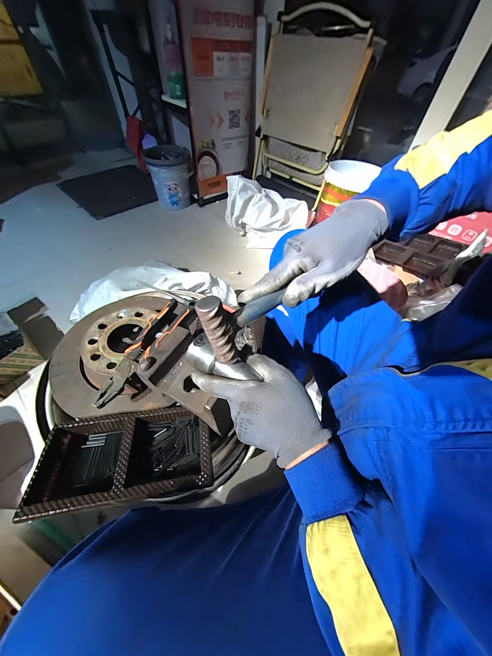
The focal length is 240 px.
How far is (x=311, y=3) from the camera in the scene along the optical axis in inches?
32.08

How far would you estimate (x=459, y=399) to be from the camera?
6.72 inches

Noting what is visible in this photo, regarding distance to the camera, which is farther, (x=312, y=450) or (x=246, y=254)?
(x=246, y=254)

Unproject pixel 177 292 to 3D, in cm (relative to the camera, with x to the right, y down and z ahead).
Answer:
(-16.0, -8.3, 55.3)

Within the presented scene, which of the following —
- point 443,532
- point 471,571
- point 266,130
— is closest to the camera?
point 471,571

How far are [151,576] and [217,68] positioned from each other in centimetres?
154.6

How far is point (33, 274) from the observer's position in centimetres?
105.0

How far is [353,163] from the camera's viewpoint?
1.146 m

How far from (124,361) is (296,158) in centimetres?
142.0

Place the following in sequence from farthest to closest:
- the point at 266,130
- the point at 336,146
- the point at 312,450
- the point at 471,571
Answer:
the point at 266,130 → the point at 336,146 → the point at 312,450 → the point at 471,571

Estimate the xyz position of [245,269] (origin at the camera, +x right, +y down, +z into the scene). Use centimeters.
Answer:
(-0.3, -28.3, 114.0)

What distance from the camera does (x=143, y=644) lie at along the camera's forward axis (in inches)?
6.07

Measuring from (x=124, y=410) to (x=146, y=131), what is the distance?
1.752 m

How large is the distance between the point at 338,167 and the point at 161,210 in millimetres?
992

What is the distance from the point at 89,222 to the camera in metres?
1.249

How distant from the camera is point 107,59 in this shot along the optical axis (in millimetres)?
1260

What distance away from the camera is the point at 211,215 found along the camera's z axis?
4.979 ft

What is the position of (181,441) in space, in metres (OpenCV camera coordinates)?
(-0.098, 0.171, 0.356)

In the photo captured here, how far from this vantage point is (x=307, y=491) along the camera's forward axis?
0.219 m

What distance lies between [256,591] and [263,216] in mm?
1212

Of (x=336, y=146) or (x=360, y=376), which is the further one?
(x=336, y=146)

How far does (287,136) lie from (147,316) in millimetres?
1307
